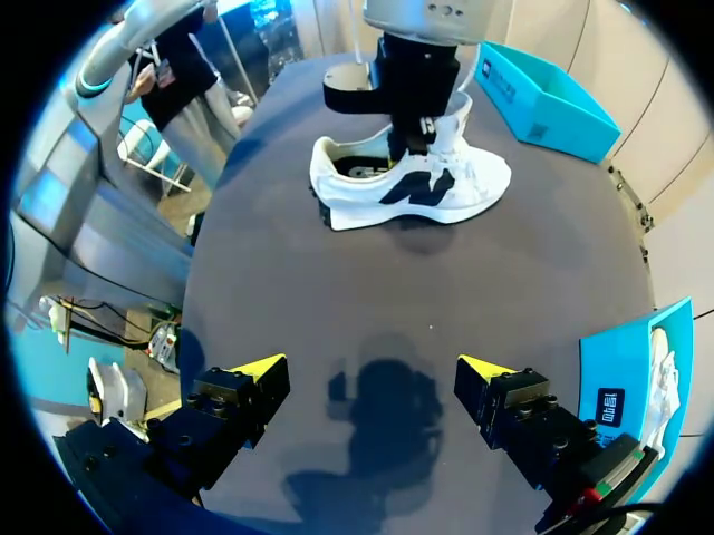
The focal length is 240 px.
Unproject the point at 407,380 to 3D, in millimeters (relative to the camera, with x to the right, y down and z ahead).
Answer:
(41, 127, 258)

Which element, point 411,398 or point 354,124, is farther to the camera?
point 354,124

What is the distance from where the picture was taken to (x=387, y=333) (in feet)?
0.911

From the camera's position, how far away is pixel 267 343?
282 mm

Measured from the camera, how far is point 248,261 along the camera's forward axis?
1.061ft

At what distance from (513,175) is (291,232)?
39.4 centimetres

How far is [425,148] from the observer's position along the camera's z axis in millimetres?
183

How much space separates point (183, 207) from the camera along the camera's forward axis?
4.630 feet

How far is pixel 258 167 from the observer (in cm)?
38.9

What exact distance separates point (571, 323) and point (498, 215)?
0.208 metres

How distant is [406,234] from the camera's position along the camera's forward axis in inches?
12.50

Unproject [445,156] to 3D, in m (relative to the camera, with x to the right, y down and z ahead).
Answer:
(0.083, -0.135, 0.236)

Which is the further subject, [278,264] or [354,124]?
[354,124]

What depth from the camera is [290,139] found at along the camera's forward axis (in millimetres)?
408

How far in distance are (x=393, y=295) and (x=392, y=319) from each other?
3.0 cm

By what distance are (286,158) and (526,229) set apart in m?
0.440

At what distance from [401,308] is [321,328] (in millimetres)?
102

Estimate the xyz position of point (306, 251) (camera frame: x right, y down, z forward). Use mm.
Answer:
(-94, -32, 320)

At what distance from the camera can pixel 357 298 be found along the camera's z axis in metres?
0.295

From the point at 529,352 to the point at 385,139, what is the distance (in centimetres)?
34.3

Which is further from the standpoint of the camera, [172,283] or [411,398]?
[172,283]

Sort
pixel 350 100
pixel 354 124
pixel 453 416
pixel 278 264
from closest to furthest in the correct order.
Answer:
pixel 350 100
pixel 453 416
pixel 278 264
pixel 354 124

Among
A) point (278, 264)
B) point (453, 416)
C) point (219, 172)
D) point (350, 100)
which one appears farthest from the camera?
point (219, 172)
